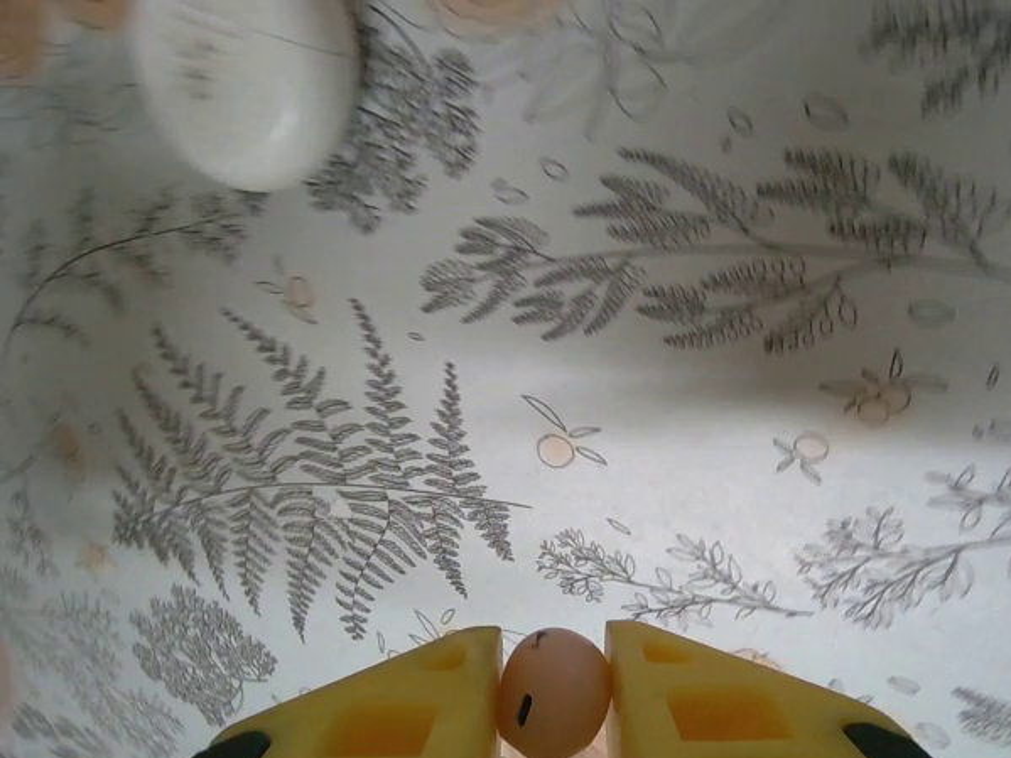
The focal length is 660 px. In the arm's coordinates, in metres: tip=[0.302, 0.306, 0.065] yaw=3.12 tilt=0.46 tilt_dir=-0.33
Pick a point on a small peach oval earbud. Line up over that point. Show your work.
Small peach oval earbud: at (554, 693)
Where the gripper would land: (553, 655)
Error right in the image ≈ 0.005 m
Error up in the image ≈ 0.005 m, after correcting for the viewing angle (in raw pixels, the point is below the landing spot)
Image right, in the arm's axes = (cos(yaw), sin(yaw)) = (cos(3.12), sin(3.12)) = (-1.000, 0.022)
Image up, in the arm's axes = (-sin(yaw), cos(yaw)) = (-0.022, -1.000)
Move = error right · image right + error up · image up = 0.005 · (-1.000, 0.022) + 0.005 · (-0.022, -1.000) = (-0.005, -0.005) m
Goal = tip + move = (0.302, 0.306) + (-0.005, -0.005) = (0.297, 0.301) m
Length of the move = √((-0.005)² + (-0.005)²) = 0.007 m
Already lined up (within 0.02 m)? 0.007 < 0.02, so yes
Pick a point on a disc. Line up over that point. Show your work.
Disc: at (245, 83)
Where the gripper would land: (553, 655)
Error right in the image ≈ -0.075 m
Error up in the image ≈ 0.084 m
Image right, in the arm's axes = (cos(yaw), sin(yaw)) = (cos(3.12), sin(3.12)) = (-1.000, 0.022)
Image up, in the arm's axes = (-sin(yaw), cos(yaw)) = (-0.022, -1.000)
Move = error right · image right + error up · image up = -0.075 · (-1.000, 0.022) + 0.084 · (-0.022, -1.000) = (0.073, -0.086) m
Goal = tip + move = (0.302, 0.306) + (0.073, -0.086) = (0.375, 0.220) m
Length of the move = √(0.073² + (-0.086)²) = 0.113 m
Already lined up (within 0.02 m)? 0.113 ≥ 0.02, so no
